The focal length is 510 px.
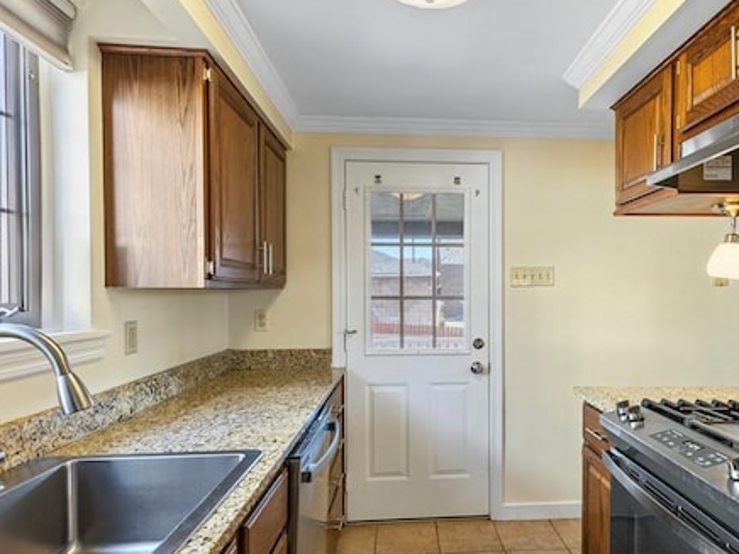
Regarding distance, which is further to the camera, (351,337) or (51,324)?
(351,337)

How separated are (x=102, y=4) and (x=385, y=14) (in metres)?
0.89

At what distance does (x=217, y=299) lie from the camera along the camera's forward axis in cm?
284

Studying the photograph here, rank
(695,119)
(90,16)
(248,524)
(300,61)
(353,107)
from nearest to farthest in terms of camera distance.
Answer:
(248,524)
(695,119)
(90,16)
(300,61)
(353,107)

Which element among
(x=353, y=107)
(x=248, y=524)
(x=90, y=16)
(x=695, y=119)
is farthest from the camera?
(x=353, y=107)

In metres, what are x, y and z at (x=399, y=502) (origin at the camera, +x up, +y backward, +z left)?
(-1.28, -2.83, -0.18)

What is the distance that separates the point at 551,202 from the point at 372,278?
1122mm

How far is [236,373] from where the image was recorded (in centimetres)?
279

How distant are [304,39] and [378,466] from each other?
2.15 metres

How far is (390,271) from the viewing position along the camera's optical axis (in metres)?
2.89

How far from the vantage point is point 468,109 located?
2.65 metres

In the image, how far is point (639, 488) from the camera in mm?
1312

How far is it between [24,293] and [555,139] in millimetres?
2541

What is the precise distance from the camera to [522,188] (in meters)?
2.85

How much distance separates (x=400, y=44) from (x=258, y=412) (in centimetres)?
146

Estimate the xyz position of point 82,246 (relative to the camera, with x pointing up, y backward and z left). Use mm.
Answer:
(90, -1735, 879)

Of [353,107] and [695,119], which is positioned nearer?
[695,119]

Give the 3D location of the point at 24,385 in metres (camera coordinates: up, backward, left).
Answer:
(-0.28, -1.42, 0.87)

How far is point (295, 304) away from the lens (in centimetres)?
293

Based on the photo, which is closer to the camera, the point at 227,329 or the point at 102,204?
the point at 102,204

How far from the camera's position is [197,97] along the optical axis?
1.81 m

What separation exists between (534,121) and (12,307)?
96.8 inches

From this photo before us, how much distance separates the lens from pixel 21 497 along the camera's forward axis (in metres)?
1.19
